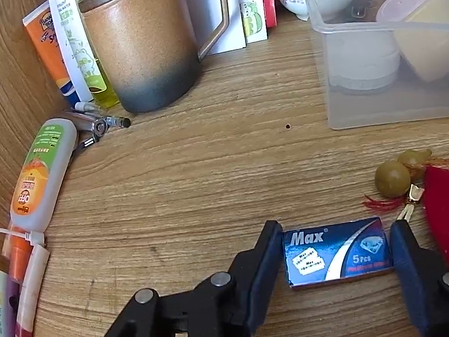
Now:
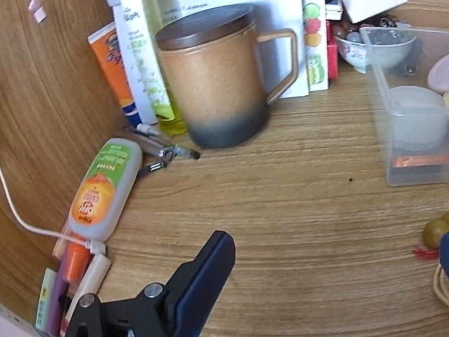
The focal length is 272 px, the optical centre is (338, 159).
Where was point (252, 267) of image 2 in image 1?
[177, 238]
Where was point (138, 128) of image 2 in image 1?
[76, 107]
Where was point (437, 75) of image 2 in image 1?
[386, 12]
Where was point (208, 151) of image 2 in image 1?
[139, 117]
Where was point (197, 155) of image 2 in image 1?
[128, 123]
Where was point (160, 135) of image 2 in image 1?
[95, 110]
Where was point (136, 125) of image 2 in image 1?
[74, 104]
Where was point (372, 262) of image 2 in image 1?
[315, 220]
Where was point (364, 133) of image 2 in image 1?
[305, 77]
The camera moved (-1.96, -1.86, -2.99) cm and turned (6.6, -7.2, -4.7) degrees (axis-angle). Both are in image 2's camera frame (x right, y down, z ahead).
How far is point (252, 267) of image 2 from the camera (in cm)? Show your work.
Match in image 1: (177, 238)
Lens distortion: too large to triangulate
Depth ≈ 15.8 cm
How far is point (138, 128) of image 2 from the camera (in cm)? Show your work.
Match in image 1: (76, 107)
Lens distortion: too large to triangulate
Depth ≈ 25.6 cm
